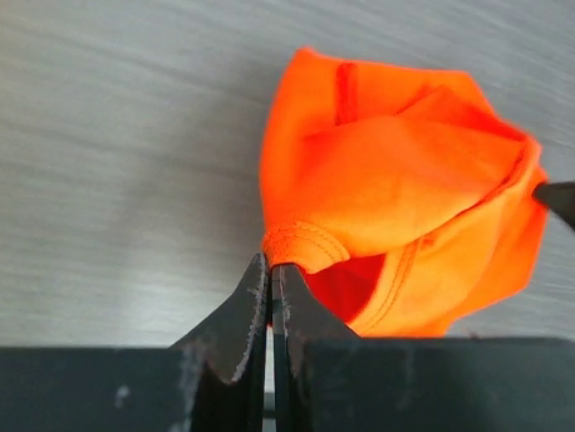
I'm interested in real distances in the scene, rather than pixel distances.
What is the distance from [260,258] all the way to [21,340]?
10.06 inches

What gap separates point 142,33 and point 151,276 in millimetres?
178

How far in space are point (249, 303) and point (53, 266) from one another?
0.891 ft

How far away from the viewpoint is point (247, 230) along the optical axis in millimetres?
387

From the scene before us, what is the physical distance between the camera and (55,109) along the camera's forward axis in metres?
0.335

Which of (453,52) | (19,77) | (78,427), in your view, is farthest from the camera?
(453,52)

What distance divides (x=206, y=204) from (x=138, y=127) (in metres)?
0.074

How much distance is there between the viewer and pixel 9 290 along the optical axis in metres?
0.323

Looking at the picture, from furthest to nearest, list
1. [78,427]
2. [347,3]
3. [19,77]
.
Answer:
[347,3] → [19,77] → [78,427]

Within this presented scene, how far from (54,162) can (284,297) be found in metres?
0.277

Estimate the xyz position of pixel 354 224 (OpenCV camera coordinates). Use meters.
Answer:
(0.025, 0.003, 0.187)

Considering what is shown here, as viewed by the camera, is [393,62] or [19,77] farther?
[393,62]

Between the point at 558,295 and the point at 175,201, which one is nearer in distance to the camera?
the point at 175,201

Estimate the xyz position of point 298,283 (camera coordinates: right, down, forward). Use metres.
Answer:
(0.003, 0.017, 0.125)

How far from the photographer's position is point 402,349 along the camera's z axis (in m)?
0.035

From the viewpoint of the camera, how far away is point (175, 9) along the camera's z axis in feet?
1.202

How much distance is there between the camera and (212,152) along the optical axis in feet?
1.235

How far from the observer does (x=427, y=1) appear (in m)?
0.457

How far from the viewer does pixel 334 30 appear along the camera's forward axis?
41.8cm

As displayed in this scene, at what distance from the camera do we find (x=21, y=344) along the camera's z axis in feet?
1.071

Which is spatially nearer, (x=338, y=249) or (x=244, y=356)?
(x=244, y=356)

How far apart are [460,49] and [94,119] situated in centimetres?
34.0

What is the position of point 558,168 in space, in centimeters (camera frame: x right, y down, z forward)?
(28.7, -5.0, 51.9)
